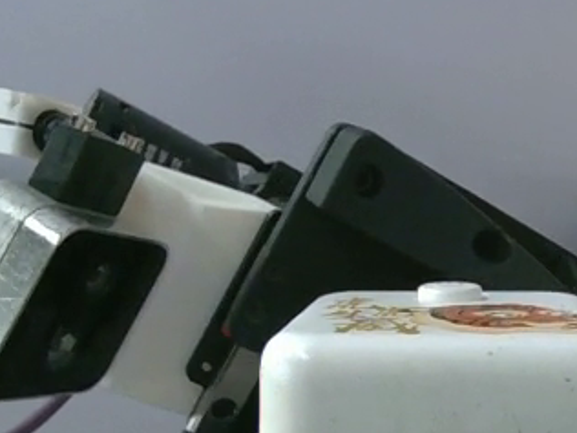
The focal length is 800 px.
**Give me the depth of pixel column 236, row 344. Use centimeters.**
20.3cm

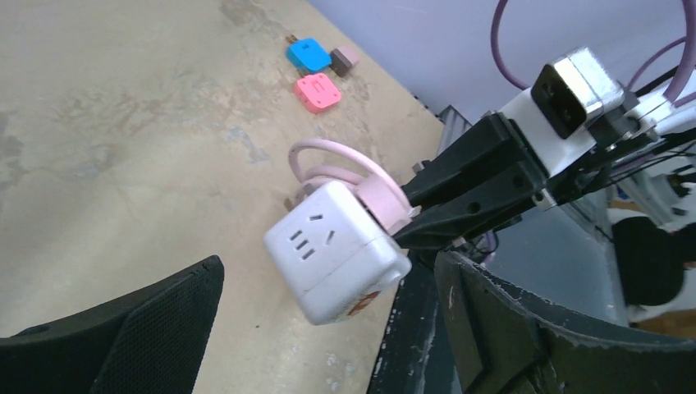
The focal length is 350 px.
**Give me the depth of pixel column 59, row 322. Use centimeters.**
7.9cm

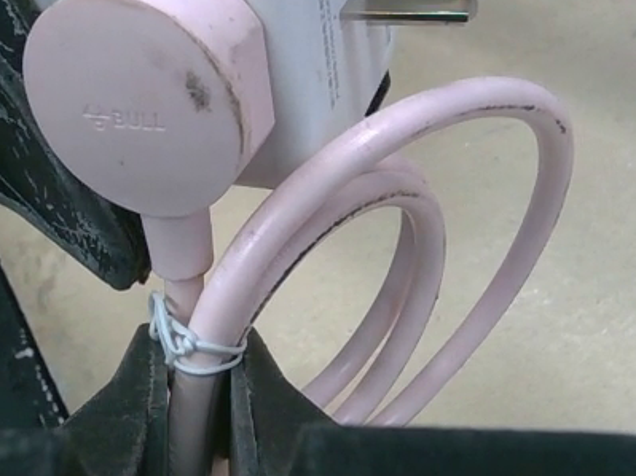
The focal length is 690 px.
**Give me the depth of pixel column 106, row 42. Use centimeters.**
8.4cm

